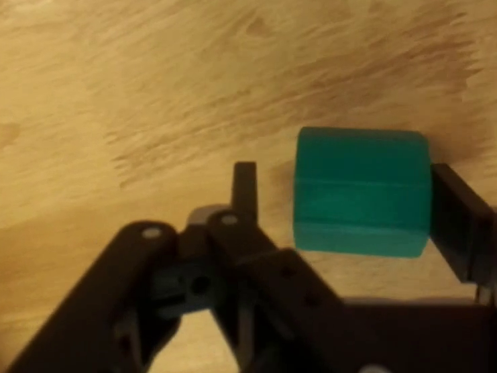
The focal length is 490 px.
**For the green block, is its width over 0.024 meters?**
Yep

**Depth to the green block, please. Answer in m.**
0.138

